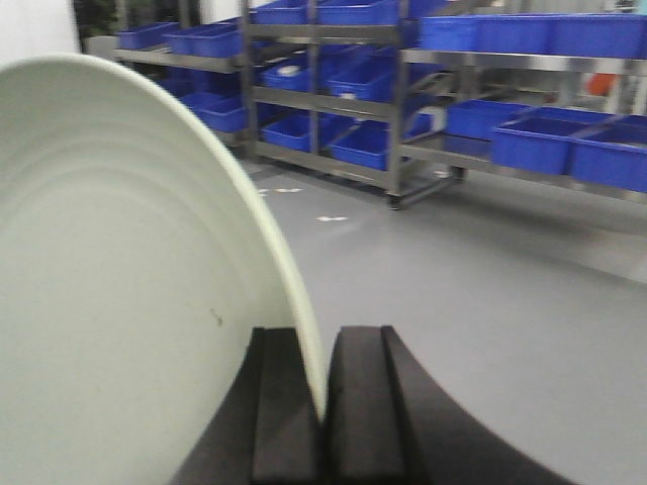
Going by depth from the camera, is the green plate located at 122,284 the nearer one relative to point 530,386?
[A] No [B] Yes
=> [B]
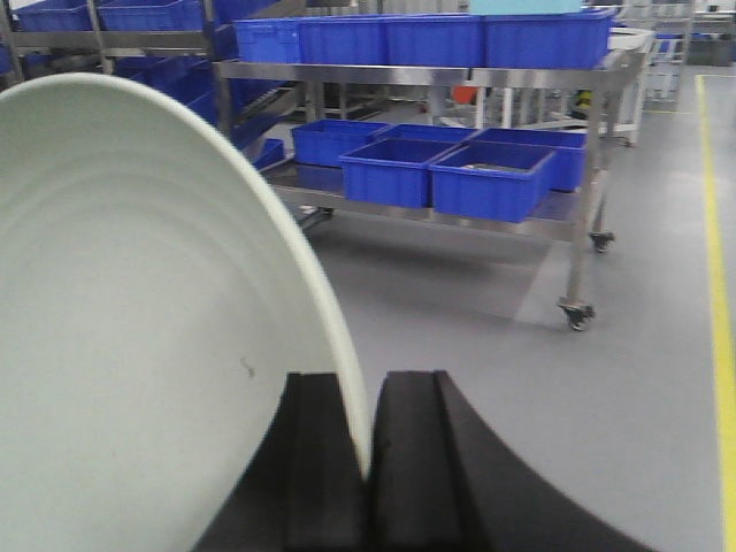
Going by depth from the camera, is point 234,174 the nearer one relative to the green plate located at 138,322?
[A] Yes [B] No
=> [A]
